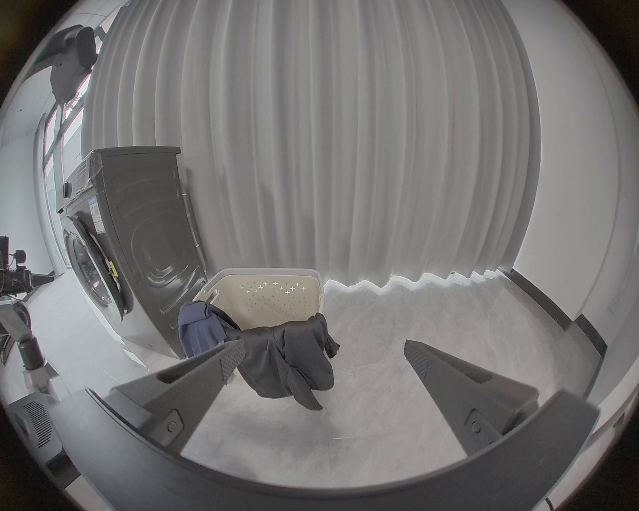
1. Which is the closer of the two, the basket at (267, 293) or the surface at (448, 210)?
basket at (267, 293)
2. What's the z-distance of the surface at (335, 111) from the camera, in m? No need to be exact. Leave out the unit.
0.62
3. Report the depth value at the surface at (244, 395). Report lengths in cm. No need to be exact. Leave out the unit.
48
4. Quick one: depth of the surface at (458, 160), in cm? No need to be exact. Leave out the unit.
71
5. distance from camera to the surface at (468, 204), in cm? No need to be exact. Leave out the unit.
77
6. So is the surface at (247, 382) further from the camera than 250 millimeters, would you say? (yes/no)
yes
